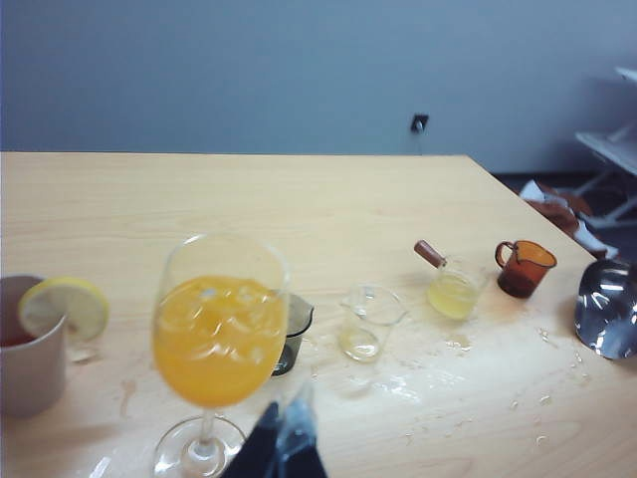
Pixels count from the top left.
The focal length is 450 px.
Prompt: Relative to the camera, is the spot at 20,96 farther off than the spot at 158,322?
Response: yes

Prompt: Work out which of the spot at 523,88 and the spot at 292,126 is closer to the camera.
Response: the spot at 292,126

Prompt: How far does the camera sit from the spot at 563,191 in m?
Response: 2.97 m

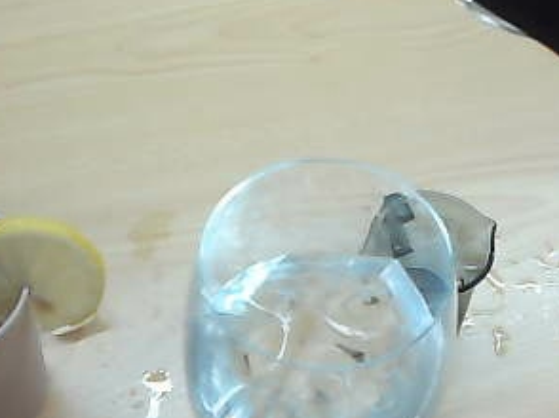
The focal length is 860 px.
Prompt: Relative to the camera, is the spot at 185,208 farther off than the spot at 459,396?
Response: yes

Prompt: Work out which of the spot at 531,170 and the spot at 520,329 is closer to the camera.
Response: the spot at 520,329

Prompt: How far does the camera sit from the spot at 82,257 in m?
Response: 0.34 m

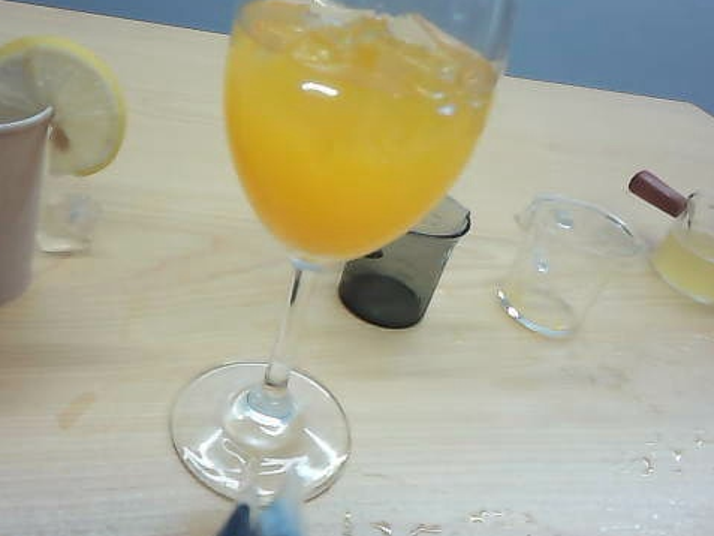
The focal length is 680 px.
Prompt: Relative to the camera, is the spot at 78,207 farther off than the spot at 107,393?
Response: yes

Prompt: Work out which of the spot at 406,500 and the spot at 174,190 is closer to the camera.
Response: the spot at 406,500

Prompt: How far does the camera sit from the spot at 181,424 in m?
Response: 0.27 m

